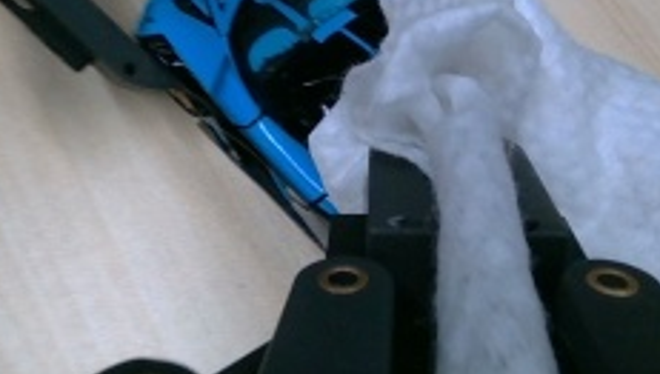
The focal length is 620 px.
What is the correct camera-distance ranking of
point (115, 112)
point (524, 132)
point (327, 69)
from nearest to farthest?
1. point (524, 132)
2. point (327, 69)
3. point (115, 112)

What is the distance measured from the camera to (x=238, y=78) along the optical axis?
0.487 feet

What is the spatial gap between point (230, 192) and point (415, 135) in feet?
0.26

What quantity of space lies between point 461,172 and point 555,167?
0.091 ft

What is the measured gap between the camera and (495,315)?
0.07 meters

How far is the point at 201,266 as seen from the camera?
6.12 inches

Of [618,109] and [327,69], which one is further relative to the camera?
[327,69]

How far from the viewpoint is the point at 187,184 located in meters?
0.17

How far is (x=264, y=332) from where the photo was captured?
148mm

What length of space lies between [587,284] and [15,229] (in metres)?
0.14

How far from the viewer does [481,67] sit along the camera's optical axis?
3.79 inches

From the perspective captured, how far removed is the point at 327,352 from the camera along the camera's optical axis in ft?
0.20

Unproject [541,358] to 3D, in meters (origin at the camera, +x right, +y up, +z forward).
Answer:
(0.023, -0.018, 0.067)

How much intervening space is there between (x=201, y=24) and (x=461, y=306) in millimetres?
111

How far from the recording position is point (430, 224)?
0.08m

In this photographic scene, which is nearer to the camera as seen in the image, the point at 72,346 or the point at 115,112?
the point at 72,346

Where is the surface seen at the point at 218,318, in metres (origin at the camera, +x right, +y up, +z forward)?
(-0.026, -0.030, 0.150)
